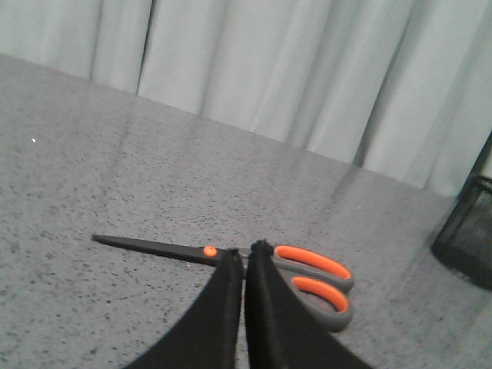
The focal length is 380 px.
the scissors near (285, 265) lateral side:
right
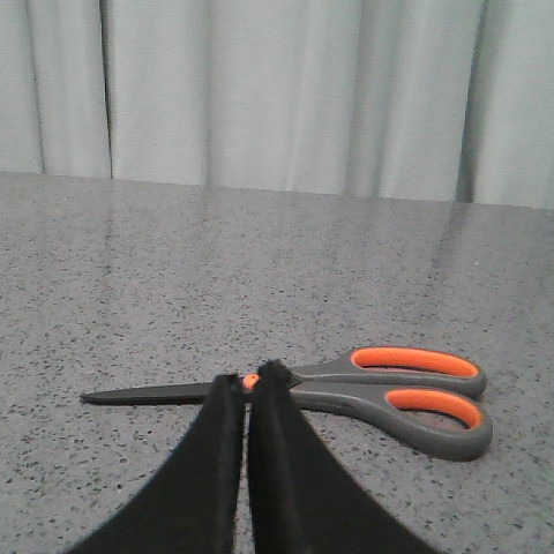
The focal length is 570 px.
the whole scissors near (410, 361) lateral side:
right
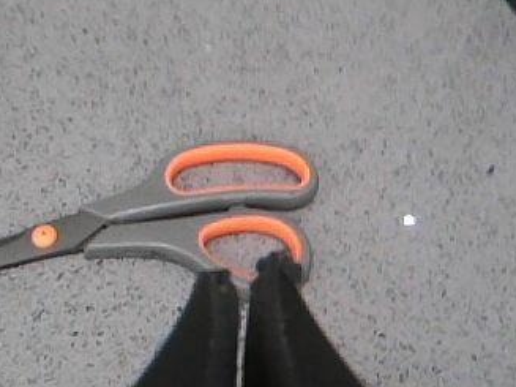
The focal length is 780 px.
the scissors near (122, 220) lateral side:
left
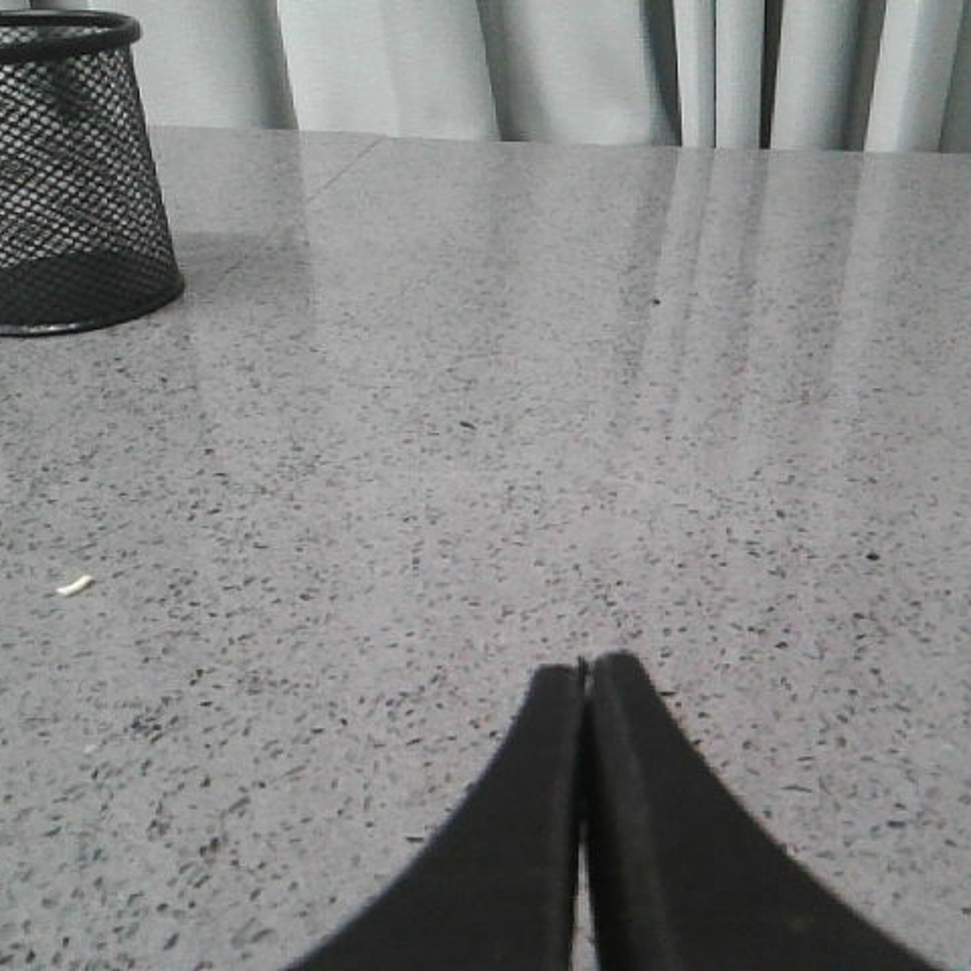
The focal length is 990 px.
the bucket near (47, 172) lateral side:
left
